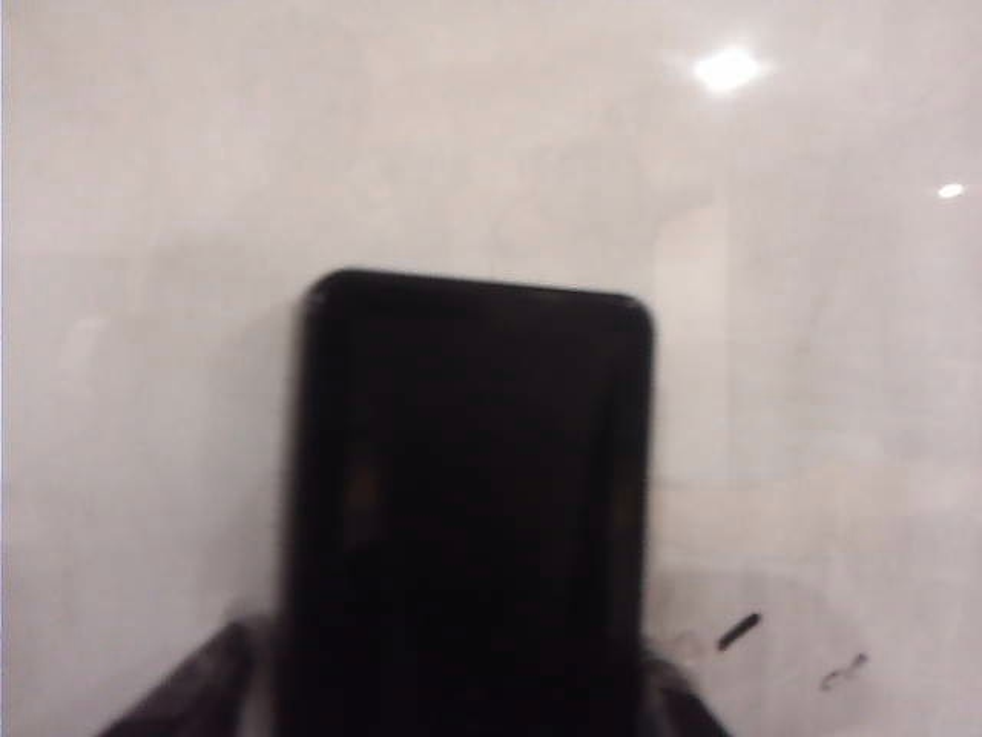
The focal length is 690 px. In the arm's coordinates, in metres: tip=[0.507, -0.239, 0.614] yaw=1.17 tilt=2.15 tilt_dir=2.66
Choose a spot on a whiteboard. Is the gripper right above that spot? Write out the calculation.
Whiteboard: at (155, 231)
Spot straight below the gripper: (435, 649)
Error right in the picture ≈ -0.032 m
Error up in the picture ≈ -0.003 m
Picture right, in the arm's axes = (cos(yaw), sin(yaw)) = (cos(1.17), sin(1.17)) = (0.390, 0.921)
Picture up, in the arm's axes = (-sin(yaw), cos(yaw)) = (-0.921, 0.390)
Move = error right × picture right + error up × picture up = -0.032 × (0.390, 0.921) + (-0.003) × (-0.921, 0.390) = (-0.010, -0.031) m
Target = tip + move = (0.507, -0.239) + (-0.010, -0.031) = (0.497, -0.270) m
Length of the move = √((-0.010)² + (-0.031)²) = 0.033 m
Lined up (within 0.02 m)? 0.033 ≥ 0.02, so no
